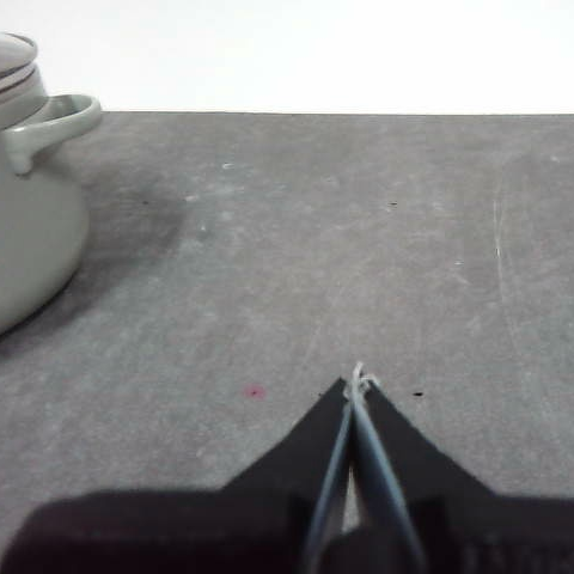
(1) Please report the left/right offset of the pot at <29, 215> from the gripper.
(a) left 0.19 m
(b) right 0.19 m
Solution: a
(2) Would moving the gripper 0.1 m in its pointing direction leave it still before the pot at <29, 215>?
(a) Yes
(b) No
Solution: a
